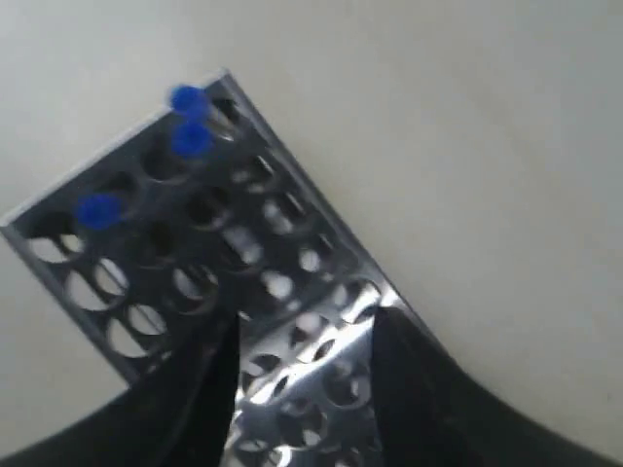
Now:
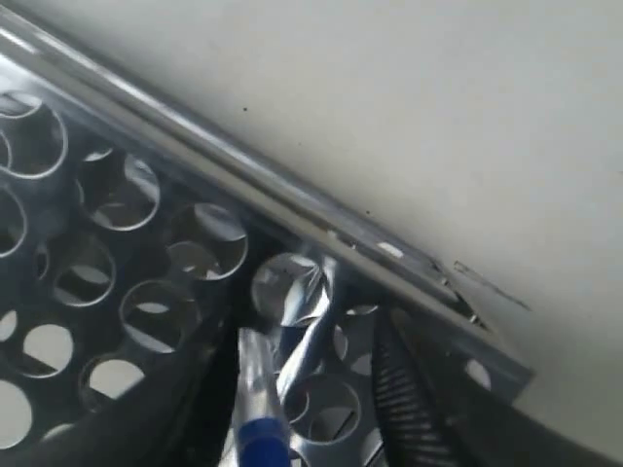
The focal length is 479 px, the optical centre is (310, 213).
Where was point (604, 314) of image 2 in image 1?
out of view
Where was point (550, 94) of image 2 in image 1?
[575, 336]
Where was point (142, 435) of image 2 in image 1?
on the gripper
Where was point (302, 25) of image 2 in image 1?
[441, 250]
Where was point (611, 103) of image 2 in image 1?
[608, 352]
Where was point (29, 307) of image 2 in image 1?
[310, 401]
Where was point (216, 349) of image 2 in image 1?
on the gripper
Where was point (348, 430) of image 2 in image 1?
out of view
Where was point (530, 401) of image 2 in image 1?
out of view
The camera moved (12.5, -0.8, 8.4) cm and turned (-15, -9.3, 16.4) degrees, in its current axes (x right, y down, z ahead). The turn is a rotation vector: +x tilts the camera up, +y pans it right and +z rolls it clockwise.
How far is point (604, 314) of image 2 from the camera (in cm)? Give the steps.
In image 1: out of view, so can't triangulate
Estimated depth ≈ 22.3 cm
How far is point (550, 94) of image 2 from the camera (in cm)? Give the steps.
In image 1: (575, 336)
Lens distortion: small
With the camera's turn undone = (575, 336) rotated by (15, 9.3, -16.4) degrees = (692, 117)
Shift in x = 692 − 550 = 142 px
Pixels from centre = 692 − 310 = 382 px
Depth = (focal length × move right − pixels from centre × move ahead) / shift = (479 × 12.5 − 382 × 8.4) / 142 = (5987.5 − 3208.8) / 142 = 2778.7 / 142 = 19.6 cm
